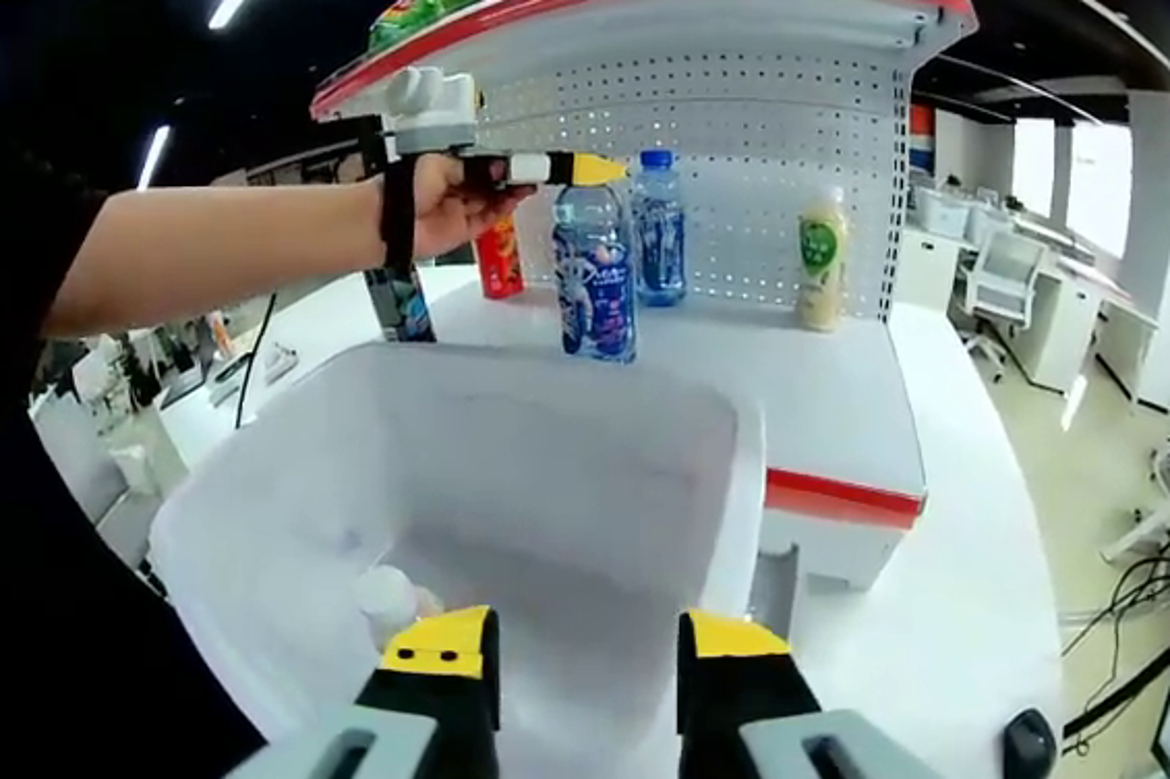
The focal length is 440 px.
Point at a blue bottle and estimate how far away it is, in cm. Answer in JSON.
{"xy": [595, 255], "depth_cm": 34.6}
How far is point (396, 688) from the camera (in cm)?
6.4
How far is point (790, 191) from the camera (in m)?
0.48
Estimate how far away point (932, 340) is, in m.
0.74
